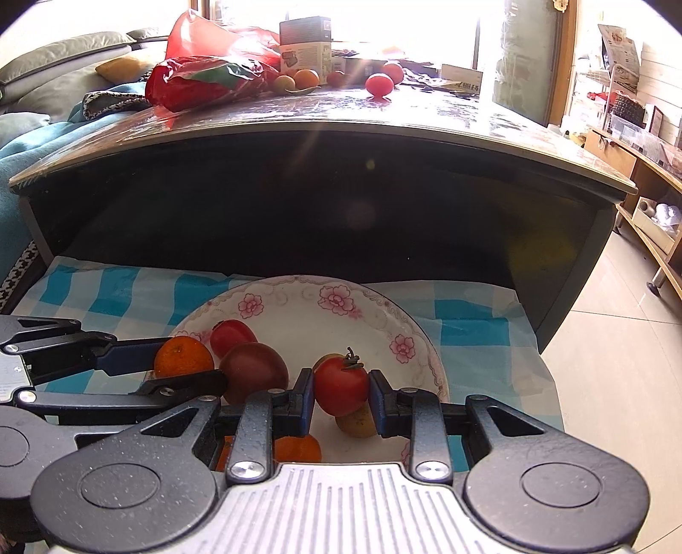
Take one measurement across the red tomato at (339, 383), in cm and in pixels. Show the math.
Actual size ≈ 2.6 cm
Edges: (327, 358), (353, 411)
Size in the image = √((353 - 327)² + (411 - 358)²) = 59 px
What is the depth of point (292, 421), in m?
0.092
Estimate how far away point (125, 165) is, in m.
0.190
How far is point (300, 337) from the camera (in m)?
0.217
